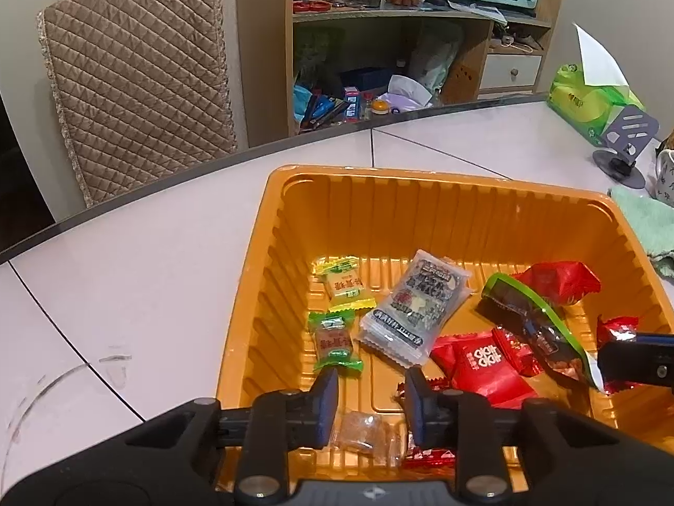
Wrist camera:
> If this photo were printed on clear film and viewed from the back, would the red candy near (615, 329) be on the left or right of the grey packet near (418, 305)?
Left
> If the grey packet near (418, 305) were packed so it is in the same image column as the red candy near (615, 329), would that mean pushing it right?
Yes
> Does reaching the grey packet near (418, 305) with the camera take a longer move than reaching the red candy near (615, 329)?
Yes
